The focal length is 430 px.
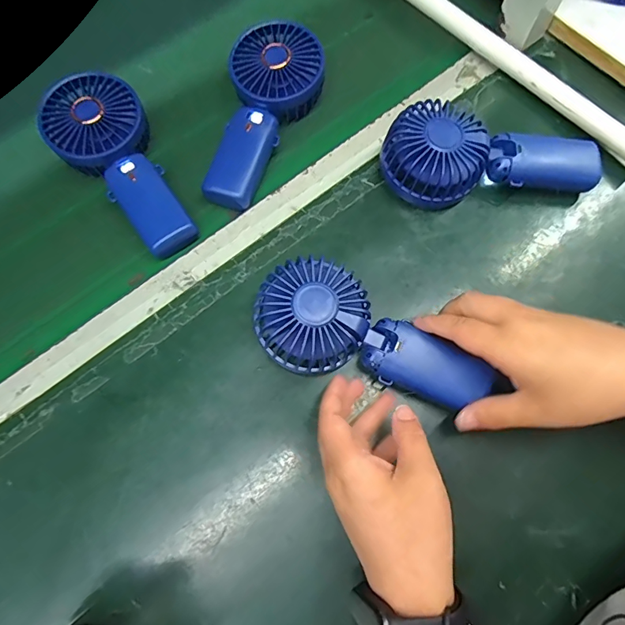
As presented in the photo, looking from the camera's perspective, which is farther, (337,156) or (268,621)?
(337,156)

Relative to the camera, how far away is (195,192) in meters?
0.401

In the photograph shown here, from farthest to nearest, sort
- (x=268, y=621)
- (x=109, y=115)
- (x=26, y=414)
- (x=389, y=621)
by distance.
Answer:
(x=109, y=115)
(x=26, y=414)
(x=268, y=621)
(x=389, y=621)

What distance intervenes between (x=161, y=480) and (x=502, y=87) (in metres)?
0.468

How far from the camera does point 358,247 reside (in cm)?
37.0

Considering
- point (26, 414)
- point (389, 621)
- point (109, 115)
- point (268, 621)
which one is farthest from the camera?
point (109, 115)

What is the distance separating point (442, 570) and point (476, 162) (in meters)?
0.291

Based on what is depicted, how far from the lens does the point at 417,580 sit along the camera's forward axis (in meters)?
0.231

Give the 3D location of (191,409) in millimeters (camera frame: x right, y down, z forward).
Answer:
(-93, 75, 332)

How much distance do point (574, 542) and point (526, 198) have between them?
0.913ft

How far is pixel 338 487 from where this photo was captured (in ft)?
0.845

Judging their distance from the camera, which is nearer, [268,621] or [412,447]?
[412,447]

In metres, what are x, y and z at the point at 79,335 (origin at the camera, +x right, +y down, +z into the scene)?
(-0.193, 0.019, 0.357)

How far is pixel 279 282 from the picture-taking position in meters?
0.314

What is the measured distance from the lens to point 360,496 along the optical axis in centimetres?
24.8

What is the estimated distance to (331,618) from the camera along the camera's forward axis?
293mm

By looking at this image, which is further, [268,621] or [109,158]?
[109,158]

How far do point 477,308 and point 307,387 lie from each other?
0.463 feet

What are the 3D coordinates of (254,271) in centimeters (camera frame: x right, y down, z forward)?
(-4.9, -3.4, 36.6)

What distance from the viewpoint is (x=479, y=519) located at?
0.313 meters

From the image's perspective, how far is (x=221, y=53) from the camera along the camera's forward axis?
450mm

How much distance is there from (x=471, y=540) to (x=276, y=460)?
0.152 metres

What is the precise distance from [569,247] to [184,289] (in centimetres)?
33.4
